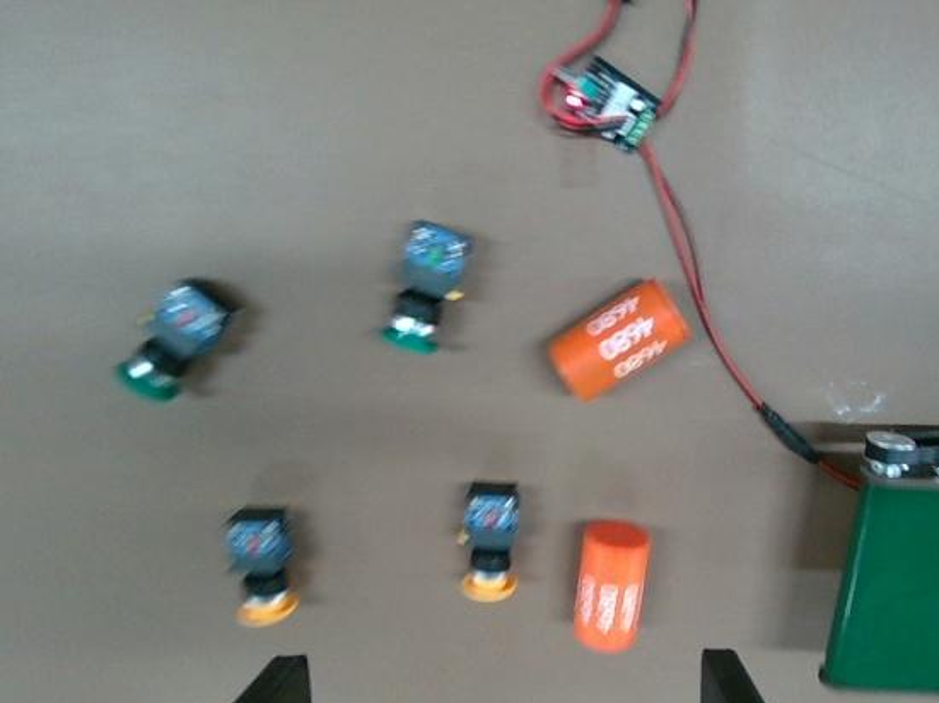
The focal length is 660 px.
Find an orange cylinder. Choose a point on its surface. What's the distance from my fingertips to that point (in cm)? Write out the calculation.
Where the fingertips would meet: at (510, 666), depth ≈ 16.4 cm
Orange cylinder: at (635, 328), depth ≈ 39.9 cm
Ahead = object depth - fingertip depth = 39.9 - 16.4 = 23.5 cm
Right of the fingertips ≈ 6.1 cm
Down from the fingertips ≈ -11.5 cm
Distance = sqrt(ahead^2 + right^2 + down^2) = sqrt(23.5^2 + 6.1^2 + (-11.5)^2) = 26.9 cm
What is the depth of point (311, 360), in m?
0.45
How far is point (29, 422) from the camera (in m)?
0.46
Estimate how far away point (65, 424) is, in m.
0.46
